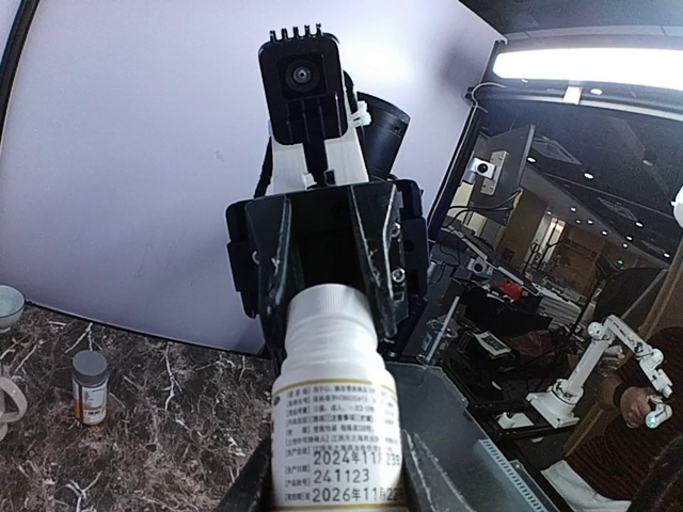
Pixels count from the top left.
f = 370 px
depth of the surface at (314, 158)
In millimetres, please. 176 millimetres.
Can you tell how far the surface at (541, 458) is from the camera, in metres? 0.748 metres.
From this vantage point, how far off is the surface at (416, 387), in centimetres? 90.1 centimetres.
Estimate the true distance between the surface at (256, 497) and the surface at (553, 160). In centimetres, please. 510.9 centimetres.
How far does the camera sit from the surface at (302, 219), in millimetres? 172 millimetres.
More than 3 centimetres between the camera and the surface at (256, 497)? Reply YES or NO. YES.
